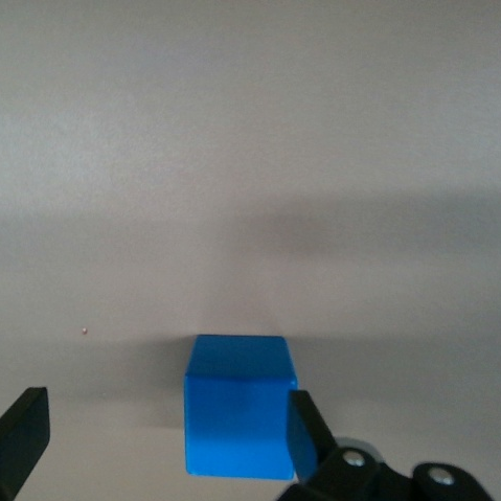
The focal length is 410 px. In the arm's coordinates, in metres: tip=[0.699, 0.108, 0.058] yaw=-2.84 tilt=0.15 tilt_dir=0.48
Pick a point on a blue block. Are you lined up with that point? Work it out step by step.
Blue block: pixel (240, 377)
Spot straight below the gripper: (177, 388)
Offset right in the image ≈ 0.027 m
Offset up in the image ≈ 0.005 m
Image right, in the arm's axes = (cos(yaw), sin(yaw)) = (cos(-2.84), sin(-2.84)) = (-0.955, -0.297)
Image up, in the arm's axes = (-sin(yaw), cos(yaw)) = (0.297, -0.955)
Move = offset right * image right + offset up * image up = 0.027 * (-0.955, -0.297) + 0.005 * (0.297, -0.955) = (-0.024, -0.013) m
Target = tip + move = (0.699, 0.108) + (-0.024, -0.013) = (0.675, 0.095) m
Distance to move = sqrt((-0.024)^2 + (-0.013)^2) = 0.027 m
Lined up (within 0.02 m)? 0.027 >= 0.02, so no
